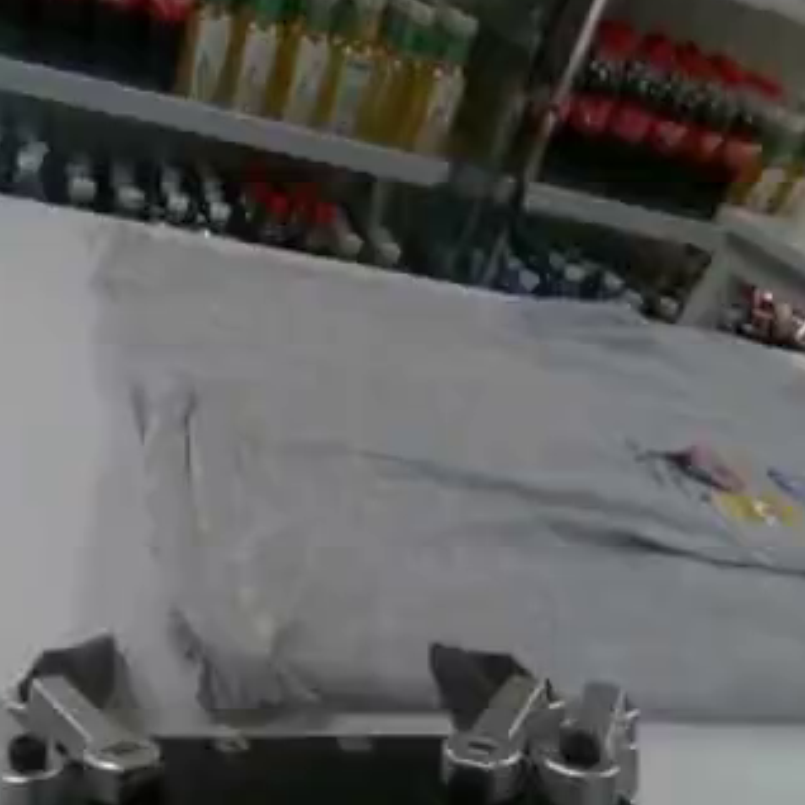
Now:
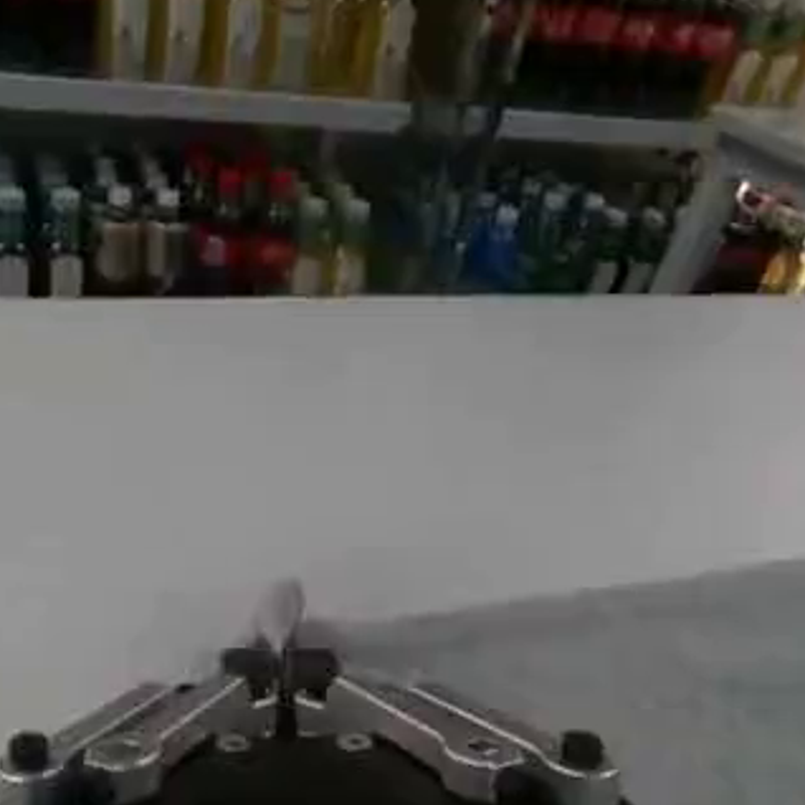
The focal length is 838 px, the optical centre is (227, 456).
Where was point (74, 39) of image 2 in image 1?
[162, 60]
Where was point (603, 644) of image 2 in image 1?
[406, 465]
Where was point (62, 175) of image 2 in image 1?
[131, 177]
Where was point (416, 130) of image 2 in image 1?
[451, 188]
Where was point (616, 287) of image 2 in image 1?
hidden
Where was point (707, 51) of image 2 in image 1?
[731, 161]
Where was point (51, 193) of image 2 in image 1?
[119, 190]
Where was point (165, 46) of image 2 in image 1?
[238, 79]
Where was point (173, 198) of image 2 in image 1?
[225, 212]
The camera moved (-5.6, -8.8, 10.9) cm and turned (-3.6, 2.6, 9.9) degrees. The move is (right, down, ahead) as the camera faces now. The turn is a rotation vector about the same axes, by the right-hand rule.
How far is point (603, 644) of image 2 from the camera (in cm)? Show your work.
Same point in image 1: (406, 465)
Lens distortion: small
Corrected for the turn = (406, 465) rotated by (3.6, -2.6, -9.9) degrees = (362, 385)
Parallax in y = 385 − 644 = -259 px
Pixels from centre = 385 − 456 = -71 px
Depth = (focal length × move down − pixels from centre × move ahead) / parallax = (838 × (-8.8) − (-71) × 10.9) / (-259) = (-7374.4 − (-773.9)) / (-259) = -6600.5 / (-259) = 25.5 cm
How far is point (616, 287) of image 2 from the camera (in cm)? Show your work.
Same point in image 1: hidden, so can't triangulate
Depth by eye ≈ 144.3 cm
